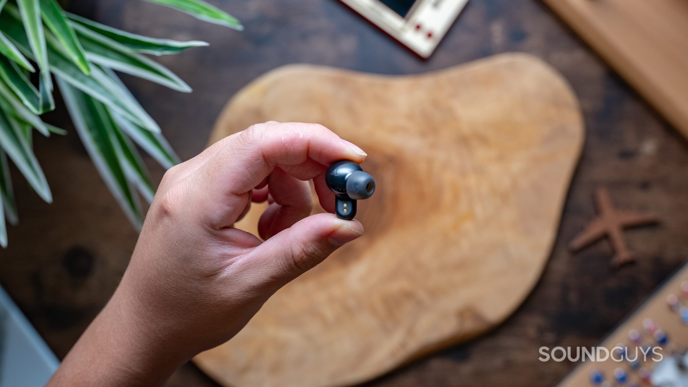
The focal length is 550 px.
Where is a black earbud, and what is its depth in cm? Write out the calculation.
Pixel: (348, 186)
Endpoints: (347, 160), (350, 219)
Size in pixels = √((350 - 347)² + (219 - 160)²) = 59 px
True size ≈ 2.4 cm
Depth = focal length × true size / size in pixels = 550 × 2.4 / 59 = 22.4 cm
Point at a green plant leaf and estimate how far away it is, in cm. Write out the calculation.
Pixel: (101, 146)
Endpoints: (58, 78), (139, 227)
Size in pixels = √((139 - 58)² + (227 - 78)²) = 170 px
True size ≈ 11.4 cm
Depth = focal length × true size / size in pixels = 550 × 11.4 / 170 = 36.9 cm
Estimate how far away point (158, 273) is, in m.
0.247
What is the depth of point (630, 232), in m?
0.441
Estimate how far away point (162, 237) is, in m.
0.242
